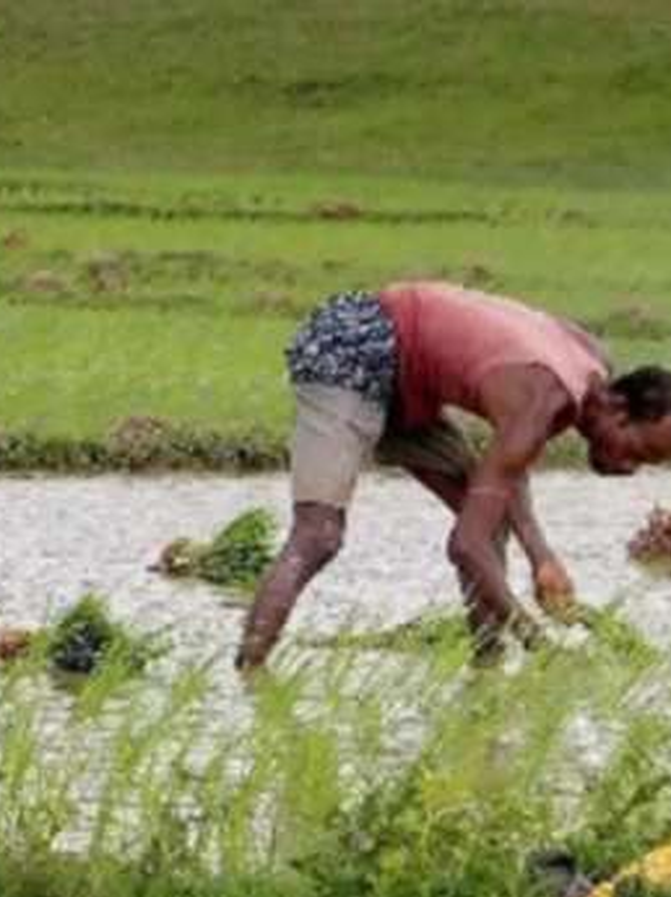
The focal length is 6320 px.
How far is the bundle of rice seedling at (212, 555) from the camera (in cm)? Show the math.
Edges: (153, 570), (276, 519)
Physical size ≈ 39.7 cm
Size in pixels = √((276 - 153)² + (570 - 519)²) = 133 px
Depth = focal length × physical size / size in pixels = 6320 × 39.7 / 133 = 1886.5 cm
